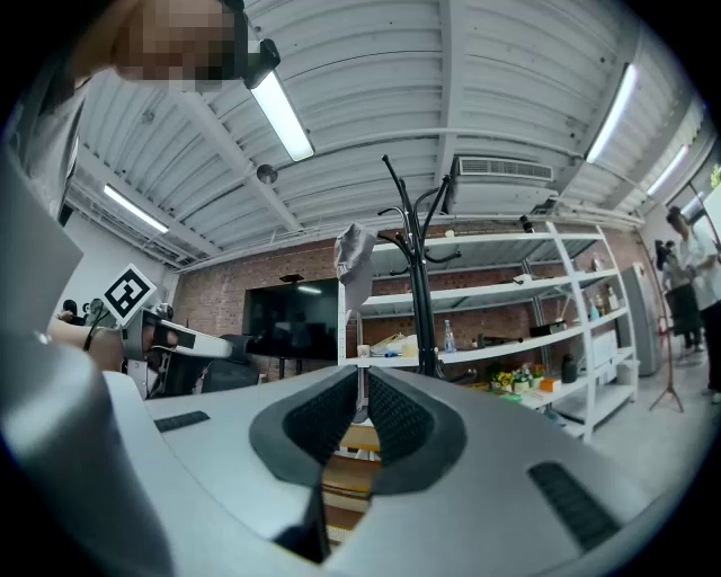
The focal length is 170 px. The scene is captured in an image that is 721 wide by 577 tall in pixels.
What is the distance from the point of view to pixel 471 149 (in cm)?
132.9

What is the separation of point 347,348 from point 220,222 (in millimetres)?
2757

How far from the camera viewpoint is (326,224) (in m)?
2.29

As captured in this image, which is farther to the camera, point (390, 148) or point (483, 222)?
point (483, 222)

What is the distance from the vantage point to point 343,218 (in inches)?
94.27

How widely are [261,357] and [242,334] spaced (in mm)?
418

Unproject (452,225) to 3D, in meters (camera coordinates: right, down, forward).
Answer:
(1.162, -0.755, 1.948)

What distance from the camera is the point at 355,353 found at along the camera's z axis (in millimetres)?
1683

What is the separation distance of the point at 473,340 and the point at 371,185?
1974mm

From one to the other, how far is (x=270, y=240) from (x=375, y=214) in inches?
63.27

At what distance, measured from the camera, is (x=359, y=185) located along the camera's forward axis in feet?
6.21

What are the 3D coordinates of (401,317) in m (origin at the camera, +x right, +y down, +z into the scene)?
(0.420, 0.333, 1.716)

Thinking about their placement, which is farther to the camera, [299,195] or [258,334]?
[299,195]

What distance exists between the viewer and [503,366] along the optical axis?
1.26m

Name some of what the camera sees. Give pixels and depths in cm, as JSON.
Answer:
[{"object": "cap", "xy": [355, 254], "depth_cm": 47.6}]

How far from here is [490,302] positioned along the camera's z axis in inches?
55.36

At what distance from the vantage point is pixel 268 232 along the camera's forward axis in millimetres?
2518

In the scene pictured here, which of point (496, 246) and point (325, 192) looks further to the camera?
point (325, 192)
